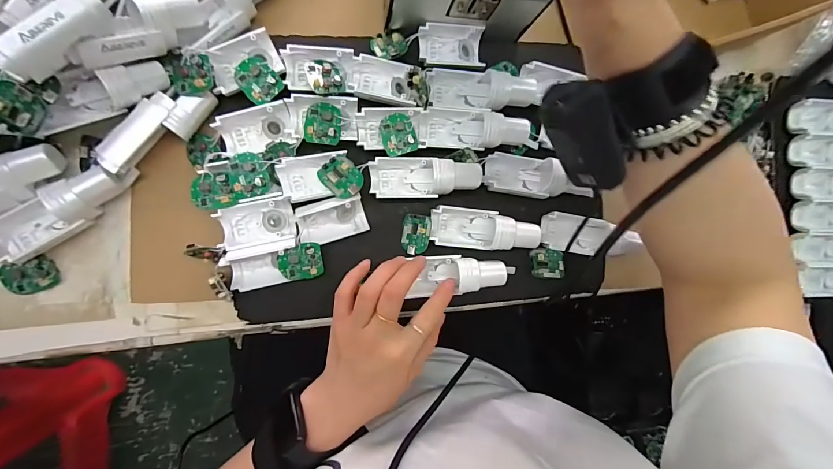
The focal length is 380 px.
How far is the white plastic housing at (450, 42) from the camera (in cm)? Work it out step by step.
Opposite edges: (417, 35), (480, 39)
True span: about 5.6 cm
Span in pixels = sqrt((480 - 417)^2 + (39 - 35)^2) = 63 px
Depth = focal length * true span / span in pixels = 380 * 5.6 / 63 = 33.8 cm
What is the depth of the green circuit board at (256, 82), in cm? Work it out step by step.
Opposite edges: (241, 61), (274, 98)
True span: about 4.0 cm
Span in pixels = sqrt((274 - 241)^2 + (98 - 61)^2) = 50 px
Depth = focal length * true span / span in pixels = 380 * 4.0 / 50 = 30.4 cm
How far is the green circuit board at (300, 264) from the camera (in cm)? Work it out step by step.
Opposite edges: (276, 262), (323, 262)
True span: about 3.8 cm
Span in pixels = 323 - 276 = 47 px
Depth = focal length * true span / span in pixels = 380 * 3.8 / 47 = 30.7 cm
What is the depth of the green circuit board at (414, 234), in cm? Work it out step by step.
Opposite edges: (415, 214), (415, 255)
True span: about 3.6 cm
Span in pixels = 255 - 214 = 41 px
Depth = focal length * true span / span in pixels = 380 * 3.6 / 41 = 33.4 cm
